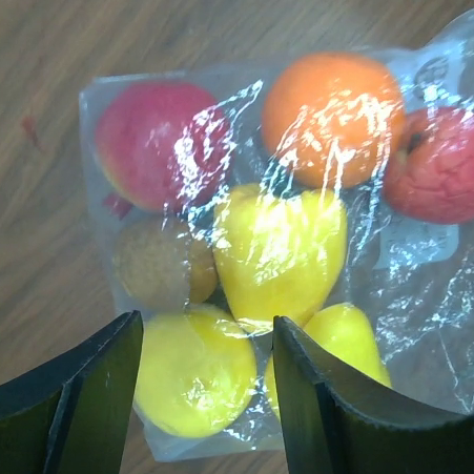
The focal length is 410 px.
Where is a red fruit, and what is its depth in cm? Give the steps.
Location: (164, 131)
Edges: (163, 81), (163, 210)
Size in pixels = 210 - 81 = 129 px
True size ~ 6.6 cm
Depth = focal length * true size / size in pixels = 410 * 6.6 / 129 = 21.0 cm
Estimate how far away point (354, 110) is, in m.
0.202
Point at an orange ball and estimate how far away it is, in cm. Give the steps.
Location: (332, 116)
Edges: (262, 120), (404, 120)
Size in pixels = 404 - 262 = 142 px
True size ~ 7.2 cm
Depth = focal length * true size / size in pixels = 410 * 7.2 / 142 = 20.8 cm
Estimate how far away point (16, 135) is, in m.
0.272
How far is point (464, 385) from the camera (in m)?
0.285
